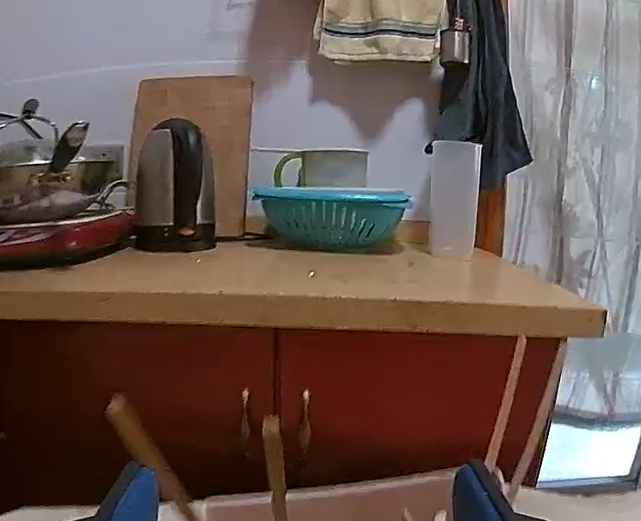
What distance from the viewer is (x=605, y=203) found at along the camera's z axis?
4.543 feet

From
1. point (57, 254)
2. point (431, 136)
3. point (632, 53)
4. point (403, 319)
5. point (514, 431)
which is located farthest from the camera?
point (632, 53)

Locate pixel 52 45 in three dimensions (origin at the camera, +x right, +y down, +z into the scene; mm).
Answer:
(-615, -528, 1064)

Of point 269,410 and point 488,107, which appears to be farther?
point 488,107

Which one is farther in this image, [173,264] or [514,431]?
[173,264]

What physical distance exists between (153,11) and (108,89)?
0.672ft

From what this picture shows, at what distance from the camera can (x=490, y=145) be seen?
1.022 metres

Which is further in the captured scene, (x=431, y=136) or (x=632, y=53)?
(x=632, y=53)

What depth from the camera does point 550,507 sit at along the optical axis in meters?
0.484

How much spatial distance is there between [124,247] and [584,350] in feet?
4.202

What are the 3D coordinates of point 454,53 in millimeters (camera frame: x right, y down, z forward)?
(269, -424, 996)

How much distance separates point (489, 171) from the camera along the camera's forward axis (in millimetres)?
1029

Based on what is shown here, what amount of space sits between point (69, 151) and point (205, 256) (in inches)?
11.18

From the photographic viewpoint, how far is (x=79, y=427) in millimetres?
614

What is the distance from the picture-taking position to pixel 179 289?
23.48 inches

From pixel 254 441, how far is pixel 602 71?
1.404m

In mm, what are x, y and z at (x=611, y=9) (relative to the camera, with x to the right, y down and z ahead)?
(873, -794, 1312)

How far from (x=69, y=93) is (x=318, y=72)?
0.564m

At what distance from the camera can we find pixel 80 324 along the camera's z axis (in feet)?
1.948

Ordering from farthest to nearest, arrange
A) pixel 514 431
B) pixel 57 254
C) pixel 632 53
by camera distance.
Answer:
pixel 632 53 → pixel 57 254 → pixel 514 431

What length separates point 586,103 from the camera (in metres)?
1.351

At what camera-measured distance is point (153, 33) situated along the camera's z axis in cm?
107.4

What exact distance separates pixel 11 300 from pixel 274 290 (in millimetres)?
331
